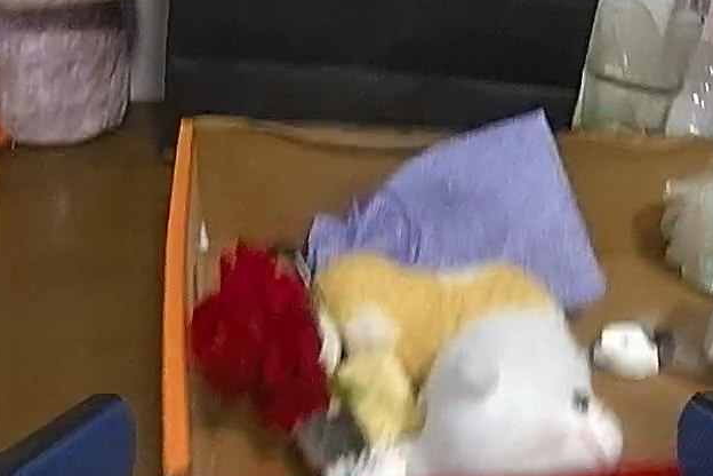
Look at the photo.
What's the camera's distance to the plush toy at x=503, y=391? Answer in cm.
24.8 cm

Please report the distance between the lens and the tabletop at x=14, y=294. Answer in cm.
37.0 cm

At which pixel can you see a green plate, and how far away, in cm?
There isn't a green plate in this view.

